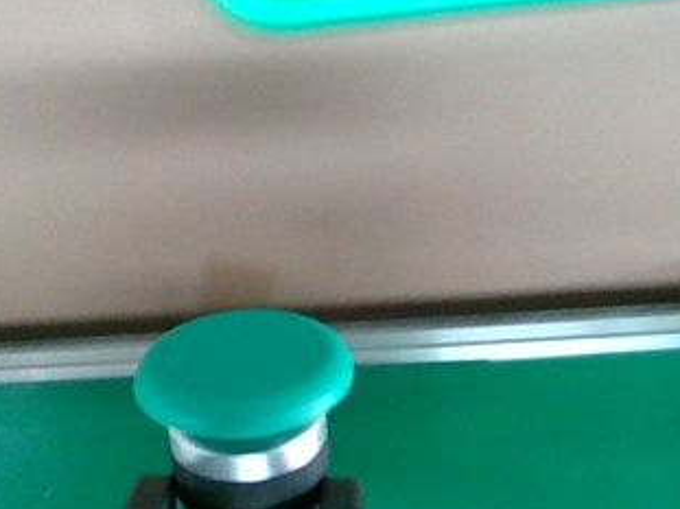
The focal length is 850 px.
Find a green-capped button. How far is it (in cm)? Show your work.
Position in the image: (250, 374)
Opposite edges: (136, 377), (353, 377)
Apparent size = 353 - 136 = 217 px
Real size: about 3.8 cm
Distance from the camera = focal length * real size / apparent size = 850 * 3.8 / 217 = 14.9 cm
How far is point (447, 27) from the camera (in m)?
0.308
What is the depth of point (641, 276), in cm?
33.4
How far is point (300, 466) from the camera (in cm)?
14.5
